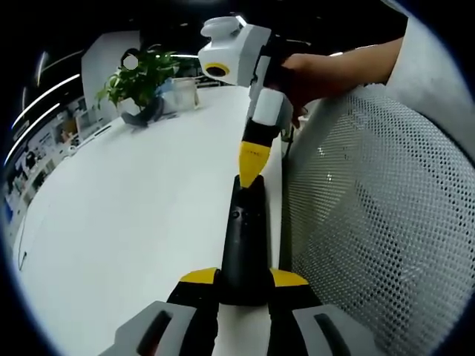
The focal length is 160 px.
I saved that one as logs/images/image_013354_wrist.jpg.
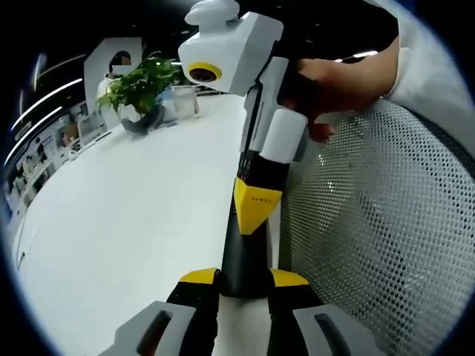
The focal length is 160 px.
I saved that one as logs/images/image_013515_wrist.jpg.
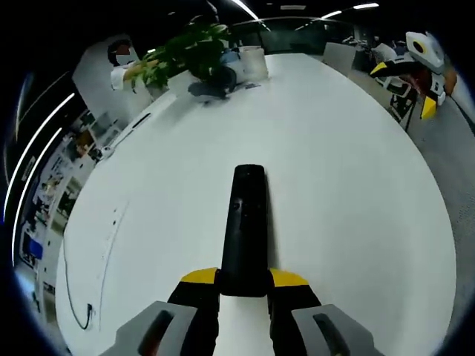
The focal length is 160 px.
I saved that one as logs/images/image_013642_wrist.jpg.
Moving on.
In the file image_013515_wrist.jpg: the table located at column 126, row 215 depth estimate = 17.1 centimetres
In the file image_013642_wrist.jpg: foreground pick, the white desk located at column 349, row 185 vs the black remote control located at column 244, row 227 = the black remote control
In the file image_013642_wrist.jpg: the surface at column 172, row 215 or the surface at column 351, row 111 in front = the surface at column 172, row 215
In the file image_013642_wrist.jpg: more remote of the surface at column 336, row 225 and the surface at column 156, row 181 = the surface at column 156, row 181
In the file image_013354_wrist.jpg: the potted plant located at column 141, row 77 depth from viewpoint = 36.8 centimetres
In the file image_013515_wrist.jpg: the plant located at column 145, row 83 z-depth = 38.5 centimetres
